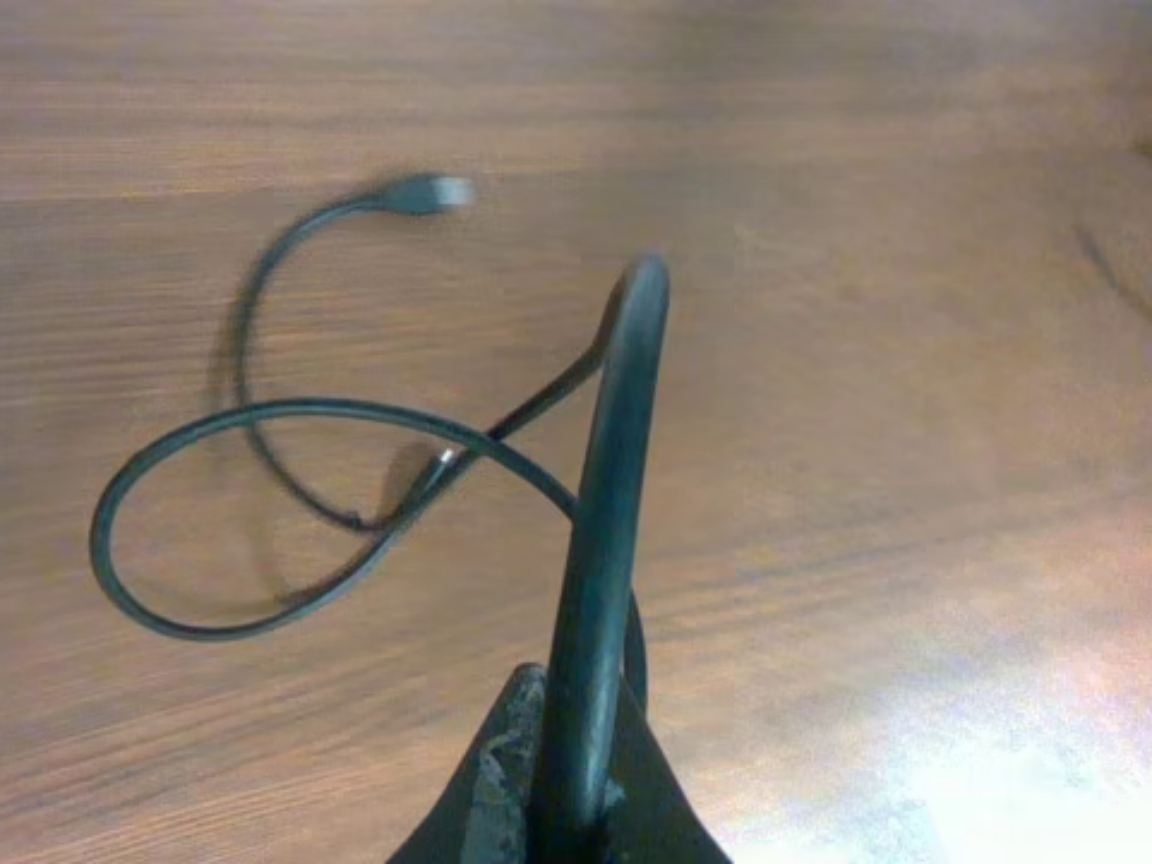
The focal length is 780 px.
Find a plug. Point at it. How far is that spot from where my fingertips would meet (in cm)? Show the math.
Where the fingertips would meet: at (574, 709), depth ≈ 9.5 cm
Plug: at (423, 193), depth ≈ 42.3 cm
Ahead = object depth - fingertip depth = 42.3 - 9.5 = 32.8 cm
Right of the fingertips ≈ -8.5 cm
Down from the fingertips ≈ -16.4 cm
Total distance = √(ahead² + right² + down²) = √(32.8² + (-8.5)² + (-16.4)²) = 37.6 cm
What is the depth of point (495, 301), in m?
0.42
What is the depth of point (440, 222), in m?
0.42
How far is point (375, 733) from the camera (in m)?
0.34
